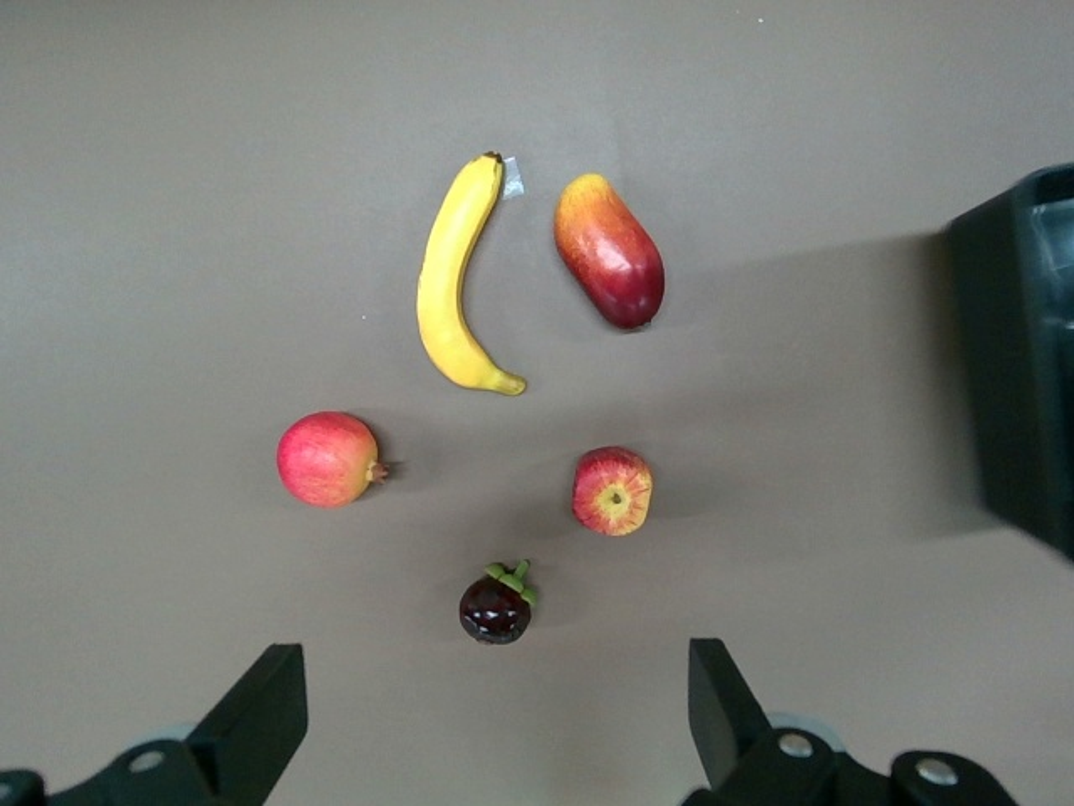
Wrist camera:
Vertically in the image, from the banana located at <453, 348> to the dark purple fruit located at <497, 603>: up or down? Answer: down
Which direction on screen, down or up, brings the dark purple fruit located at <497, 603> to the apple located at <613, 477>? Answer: up
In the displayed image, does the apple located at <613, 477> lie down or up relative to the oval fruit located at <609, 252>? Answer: down
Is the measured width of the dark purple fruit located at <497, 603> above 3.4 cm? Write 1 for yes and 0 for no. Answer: 1
